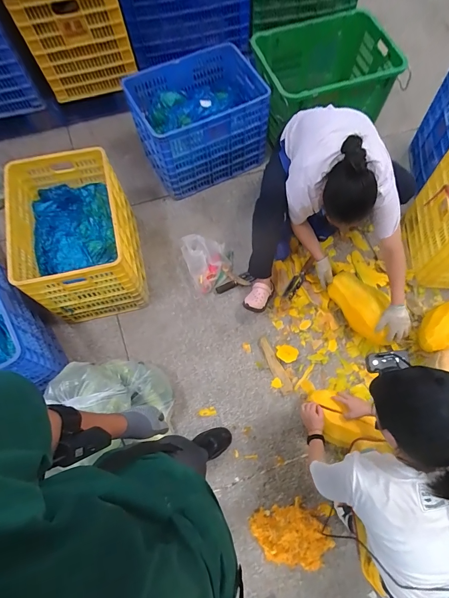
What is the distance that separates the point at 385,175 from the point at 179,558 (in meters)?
1.292

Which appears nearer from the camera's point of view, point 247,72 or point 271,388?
point 271,388

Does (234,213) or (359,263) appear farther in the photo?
(234,213)

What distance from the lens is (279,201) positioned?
1.509 meters

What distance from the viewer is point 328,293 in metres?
1.507

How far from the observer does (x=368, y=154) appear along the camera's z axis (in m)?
1.035

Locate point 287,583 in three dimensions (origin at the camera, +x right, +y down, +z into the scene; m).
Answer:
(0.239, 1.079, 0.981)

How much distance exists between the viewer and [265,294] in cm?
144.1

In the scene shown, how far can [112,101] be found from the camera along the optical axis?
2539mm

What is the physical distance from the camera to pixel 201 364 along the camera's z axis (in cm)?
143.1

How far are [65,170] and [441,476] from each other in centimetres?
196.5

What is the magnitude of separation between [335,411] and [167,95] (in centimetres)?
204.8

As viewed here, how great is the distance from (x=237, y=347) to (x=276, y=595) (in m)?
0.997

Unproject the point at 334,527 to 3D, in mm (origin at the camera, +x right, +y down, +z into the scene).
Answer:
(427, 887, 1027)

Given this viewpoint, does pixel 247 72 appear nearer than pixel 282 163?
No

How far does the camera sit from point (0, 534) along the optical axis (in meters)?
0.182

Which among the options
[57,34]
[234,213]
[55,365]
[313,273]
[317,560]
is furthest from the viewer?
[57,34]

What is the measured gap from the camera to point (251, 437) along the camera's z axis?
1.250 metres

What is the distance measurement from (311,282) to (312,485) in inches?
37.48

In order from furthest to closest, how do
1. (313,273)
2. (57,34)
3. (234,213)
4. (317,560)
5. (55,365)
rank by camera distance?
(57,34) → (234,213) → (313,273) → (55,365) → (317,560)

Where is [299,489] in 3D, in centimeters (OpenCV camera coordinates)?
(31.0, 78.5, 112.5)

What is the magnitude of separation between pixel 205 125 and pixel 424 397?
1703 millimetres

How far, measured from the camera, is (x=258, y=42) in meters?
2.292
